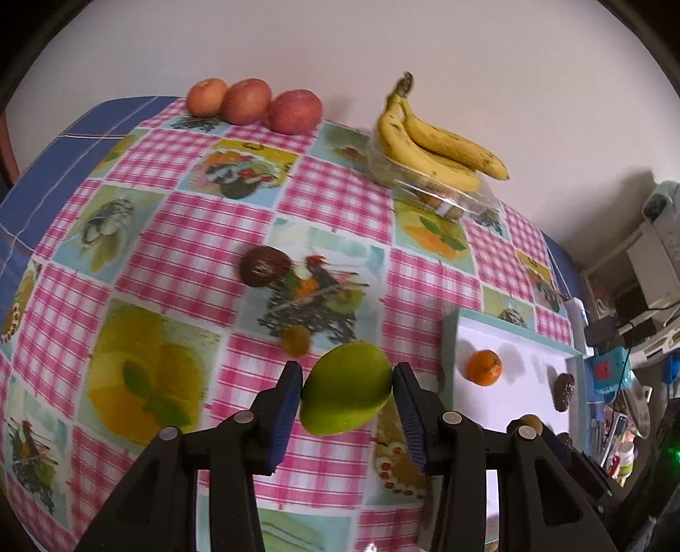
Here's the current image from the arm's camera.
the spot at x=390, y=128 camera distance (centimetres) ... 25
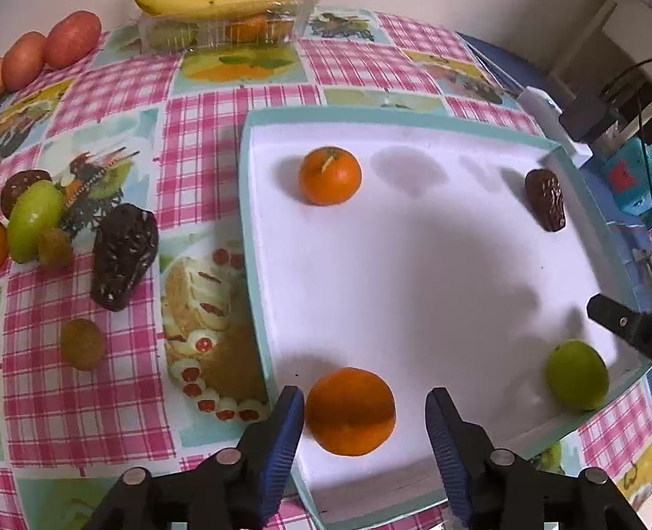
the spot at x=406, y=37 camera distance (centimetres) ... 36
